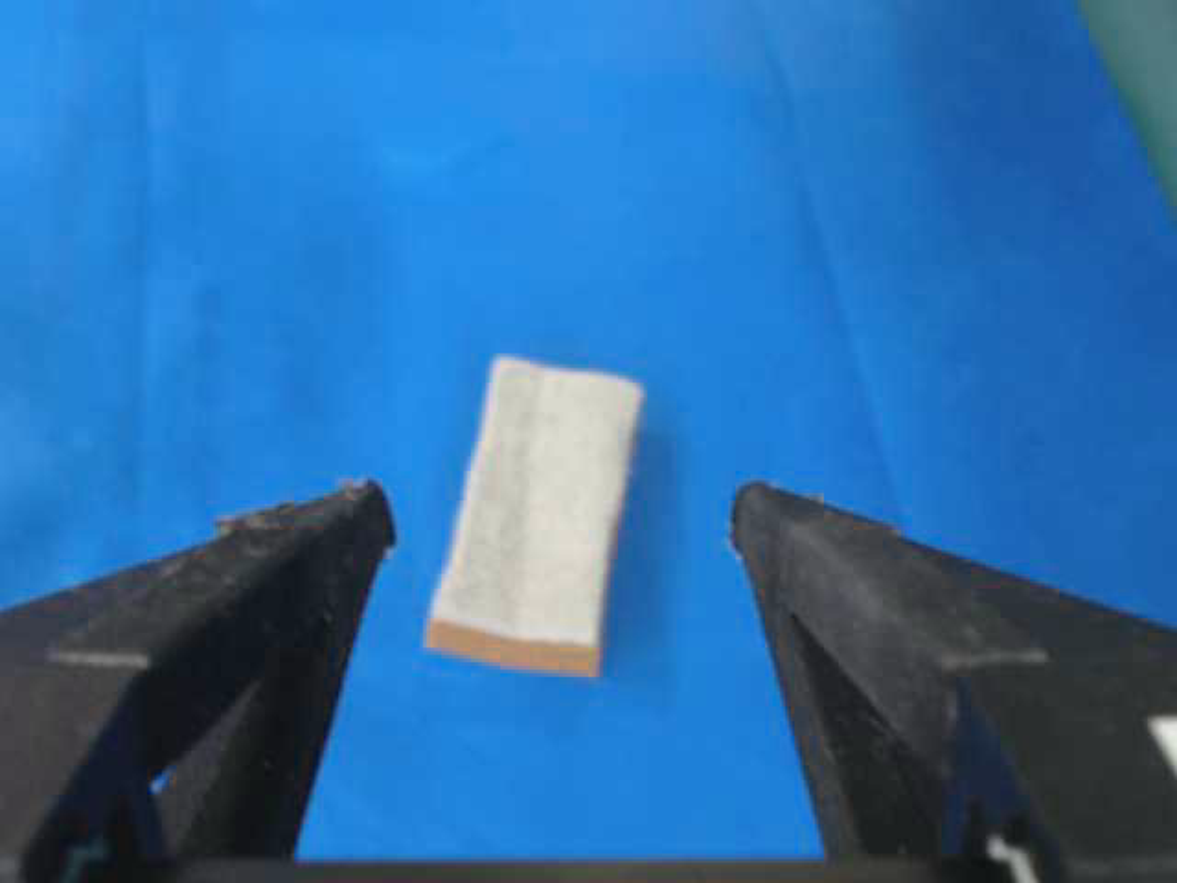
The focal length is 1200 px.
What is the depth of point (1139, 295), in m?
0.510
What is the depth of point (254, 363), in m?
0.471
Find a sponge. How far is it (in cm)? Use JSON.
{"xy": [537, 510], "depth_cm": 41.2}
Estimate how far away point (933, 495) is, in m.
0.454
